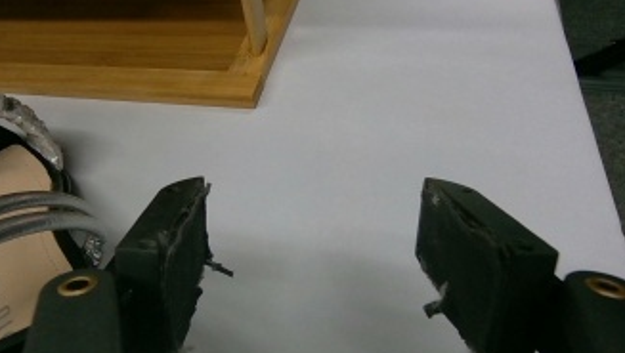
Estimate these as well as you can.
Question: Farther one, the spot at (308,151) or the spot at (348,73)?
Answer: spot at (348,73)

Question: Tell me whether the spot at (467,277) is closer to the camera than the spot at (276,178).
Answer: Yes.

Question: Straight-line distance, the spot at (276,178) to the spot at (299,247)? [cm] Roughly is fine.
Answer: 4

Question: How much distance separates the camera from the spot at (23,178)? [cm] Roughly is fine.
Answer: 19

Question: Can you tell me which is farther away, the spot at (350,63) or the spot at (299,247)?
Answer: spot at (350,63)

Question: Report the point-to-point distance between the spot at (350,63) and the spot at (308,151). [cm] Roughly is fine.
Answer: 7

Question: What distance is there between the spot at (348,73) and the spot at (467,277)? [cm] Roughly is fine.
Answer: 18

